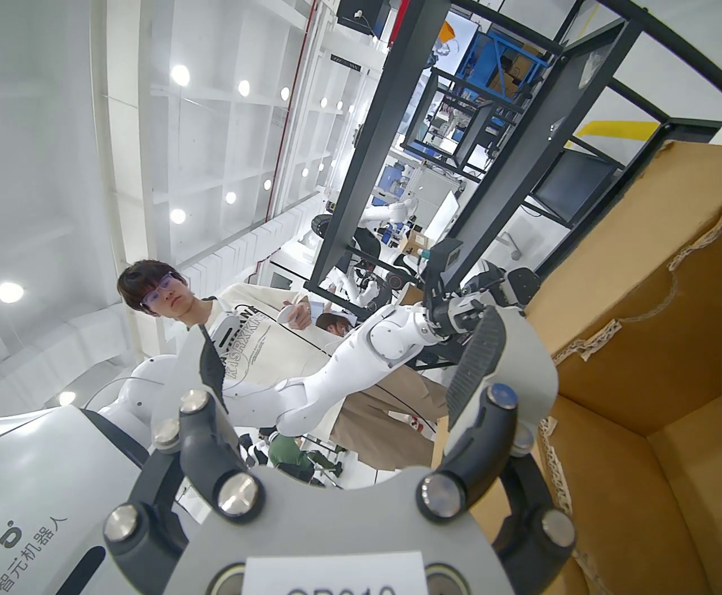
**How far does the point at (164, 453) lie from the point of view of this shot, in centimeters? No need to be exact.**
7

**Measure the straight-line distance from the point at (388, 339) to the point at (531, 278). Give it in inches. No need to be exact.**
10

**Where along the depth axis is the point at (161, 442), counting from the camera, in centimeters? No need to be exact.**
7

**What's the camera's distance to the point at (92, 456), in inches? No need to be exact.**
12

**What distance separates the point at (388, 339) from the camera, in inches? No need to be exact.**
20

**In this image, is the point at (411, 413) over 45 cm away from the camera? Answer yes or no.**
yes

